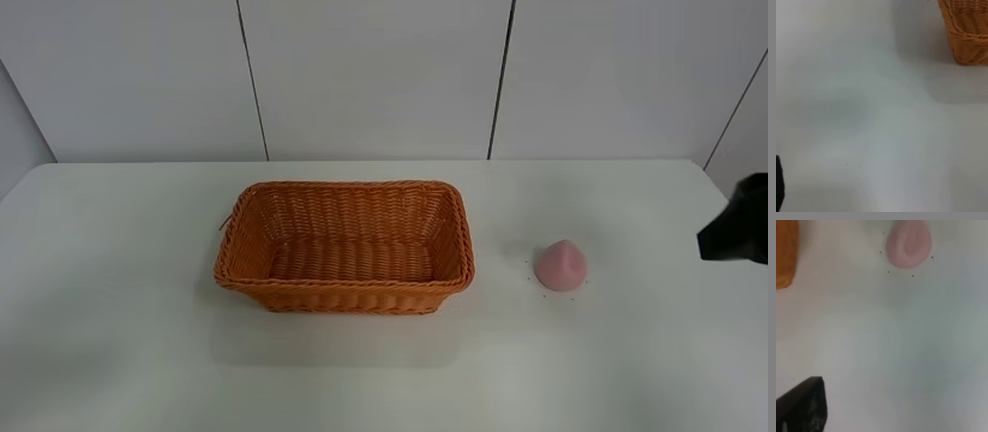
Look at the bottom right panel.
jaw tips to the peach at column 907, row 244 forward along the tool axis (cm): 27.8
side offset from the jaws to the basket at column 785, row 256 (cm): left 15.7
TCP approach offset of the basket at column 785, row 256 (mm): 243
